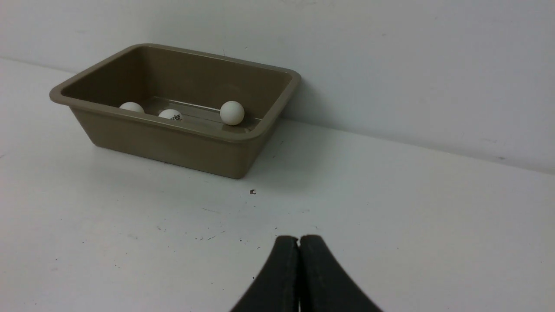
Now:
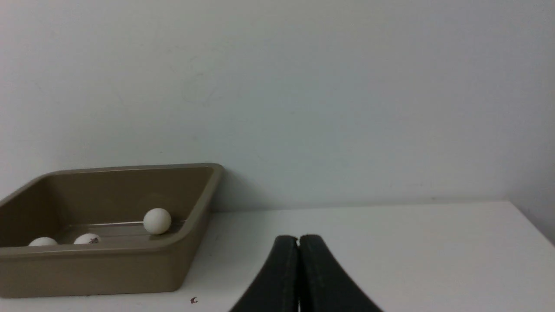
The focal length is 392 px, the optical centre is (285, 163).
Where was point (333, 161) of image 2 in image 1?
[412, 96]
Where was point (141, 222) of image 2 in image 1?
[218, 110]
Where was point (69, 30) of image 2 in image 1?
out of view
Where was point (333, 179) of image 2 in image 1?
[407, 114]
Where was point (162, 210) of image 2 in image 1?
[238, 104]
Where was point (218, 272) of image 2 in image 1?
[277, 173]
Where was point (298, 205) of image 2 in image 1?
[365, 131]
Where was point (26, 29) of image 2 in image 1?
out of view
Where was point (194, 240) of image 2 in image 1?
[262, 140]
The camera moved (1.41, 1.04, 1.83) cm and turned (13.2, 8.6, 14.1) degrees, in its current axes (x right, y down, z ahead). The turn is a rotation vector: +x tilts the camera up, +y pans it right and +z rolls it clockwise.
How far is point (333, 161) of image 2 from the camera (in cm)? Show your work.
Match in image 1: (412, 96)
Lens distortion: small
Corrected for the turn = (412, 96) rotated by (-13.2, -8.6, -14.1) degrees = (340, 167)
Shift in x = 340 - 333 = 7 px, too small to triangulate
Depth ≈ 62.1 cm
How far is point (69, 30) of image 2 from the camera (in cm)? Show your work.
Match in image 1: out of view, so can't triangulate
Depth ≈ 56.3 cm
